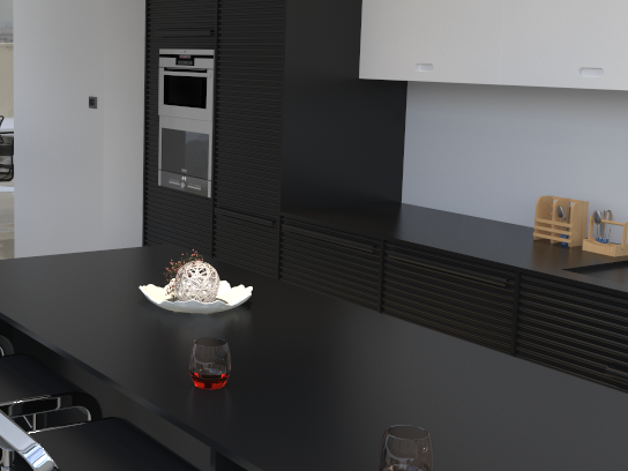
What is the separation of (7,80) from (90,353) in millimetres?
11634

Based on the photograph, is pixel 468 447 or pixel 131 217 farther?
pixel 131 217

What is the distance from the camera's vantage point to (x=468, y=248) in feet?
14.1

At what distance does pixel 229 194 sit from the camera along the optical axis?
18.0 feet

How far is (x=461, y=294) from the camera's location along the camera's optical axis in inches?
166

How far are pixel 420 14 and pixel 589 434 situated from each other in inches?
121

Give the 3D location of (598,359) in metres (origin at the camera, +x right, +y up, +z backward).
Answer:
(0.99, -0.43, -3.74)

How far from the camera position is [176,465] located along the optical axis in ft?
7.21

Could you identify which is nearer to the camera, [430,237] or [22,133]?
[430,237]

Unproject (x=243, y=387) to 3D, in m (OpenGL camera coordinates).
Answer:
(-0.17, -0.35, -2.38)

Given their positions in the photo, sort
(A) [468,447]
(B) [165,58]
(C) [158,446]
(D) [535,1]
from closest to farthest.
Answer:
(A) [468,447] → (C) [158,446] → (D) [535,1] → (B) [165,58]

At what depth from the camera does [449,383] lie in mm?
2496

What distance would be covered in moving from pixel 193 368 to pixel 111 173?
3.90 meters

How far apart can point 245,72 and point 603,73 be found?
6.13 feet

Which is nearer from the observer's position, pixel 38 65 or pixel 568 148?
pixel 568 148

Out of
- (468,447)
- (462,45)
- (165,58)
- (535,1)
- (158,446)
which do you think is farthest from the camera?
(165,58)

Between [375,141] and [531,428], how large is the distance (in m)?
3.35

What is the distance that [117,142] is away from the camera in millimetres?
6068

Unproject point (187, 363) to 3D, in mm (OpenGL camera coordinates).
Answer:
(-316, -319, -2547)

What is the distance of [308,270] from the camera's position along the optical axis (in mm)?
4989

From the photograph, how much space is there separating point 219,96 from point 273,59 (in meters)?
0.51

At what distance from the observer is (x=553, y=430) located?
2.22 metres

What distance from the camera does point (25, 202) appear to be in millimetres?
7088
